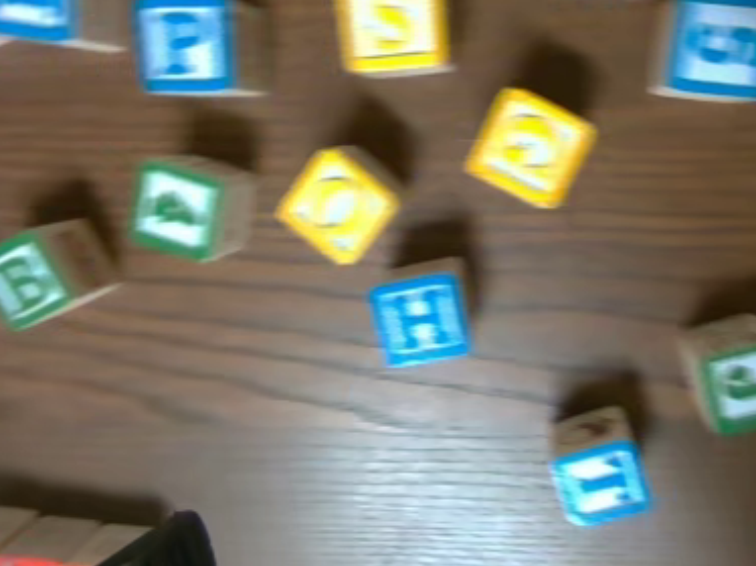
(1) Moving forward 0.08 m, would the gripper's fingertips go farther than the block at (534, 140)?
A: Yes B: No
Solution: B
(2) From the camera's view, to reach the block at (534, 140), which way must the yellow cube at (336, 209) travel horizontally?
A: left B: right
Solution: B
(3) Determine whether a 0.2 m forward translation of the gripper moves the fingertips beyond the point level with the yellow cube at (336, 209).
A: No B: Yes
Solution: B
